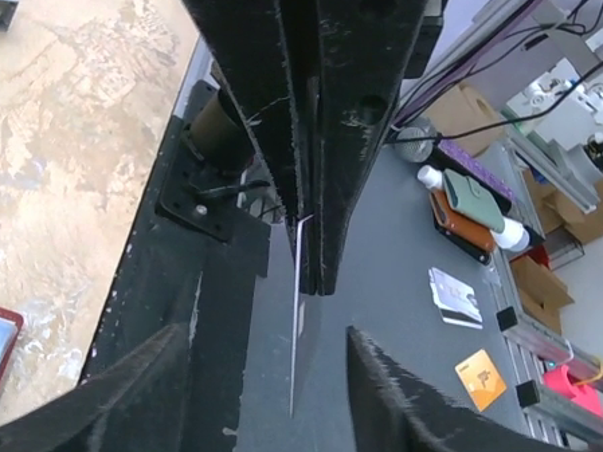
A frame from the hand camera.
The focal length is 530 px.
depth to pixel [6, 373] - 28.7 cm
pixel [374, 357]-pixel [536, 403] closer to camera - Pixel [374, 357]
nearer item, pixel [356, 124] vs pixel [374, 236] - Pixel [356, 124]
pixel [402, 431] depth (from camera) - 7.6 cm
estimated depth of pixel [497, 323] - 71.0 cm
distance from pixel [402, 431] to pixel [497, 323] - 69.1 cm
